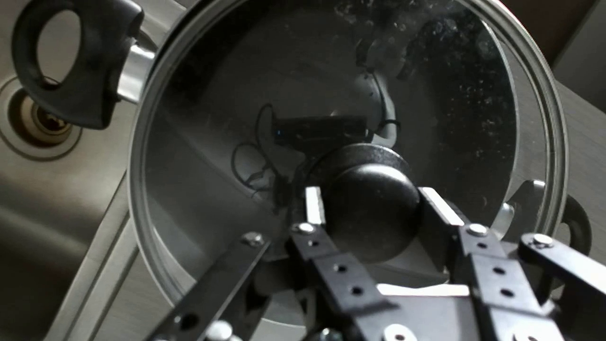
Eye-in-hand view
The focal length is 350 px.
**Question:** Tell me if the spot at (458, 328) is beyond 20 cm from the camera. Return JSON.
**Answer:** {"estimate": false}

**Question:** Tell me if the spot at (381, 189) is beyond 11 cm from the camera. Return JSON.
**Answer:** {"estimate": true}

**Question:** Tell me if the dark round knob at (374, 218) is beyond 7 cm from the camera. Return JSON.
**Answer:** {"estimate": true}

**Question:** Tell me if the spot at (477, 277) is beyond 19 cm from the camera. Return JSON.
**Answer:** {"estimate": false}

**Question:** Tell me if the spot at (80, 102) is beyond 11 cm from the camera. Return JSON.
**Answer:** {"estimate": true}

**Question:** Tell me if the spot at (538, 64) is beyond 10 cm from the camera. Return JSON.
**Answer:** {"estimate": true}

